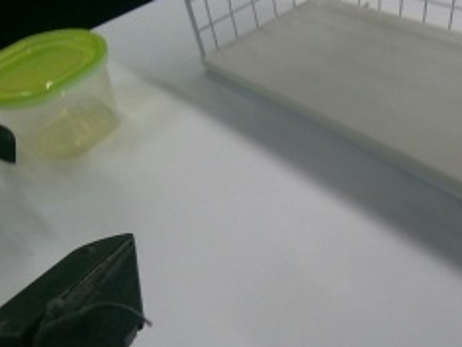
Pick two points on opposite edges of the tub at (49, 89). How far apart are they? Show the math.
Actual size ≈ 10.2 cm
Opposite edges: (28, 37), (52, 159)
Apparent size = sqrt((52 - 28)^2 + (159 - 37)^2) = 124 px
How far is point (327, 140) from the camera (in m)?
0.305
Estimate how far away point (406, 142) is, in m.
0.270
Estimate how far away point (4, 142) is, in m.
0.264
